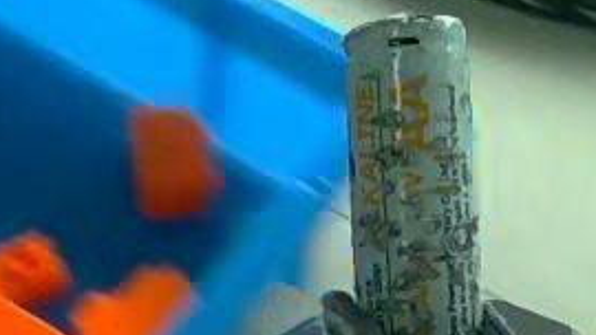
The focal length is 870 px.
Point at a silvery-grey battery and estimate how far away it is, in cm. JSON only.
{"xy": [411, 109], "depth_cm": 9.5}
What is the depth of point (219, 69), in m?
0.238
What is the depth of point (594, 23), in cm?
31.5
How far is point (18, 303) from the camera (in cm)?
21.8
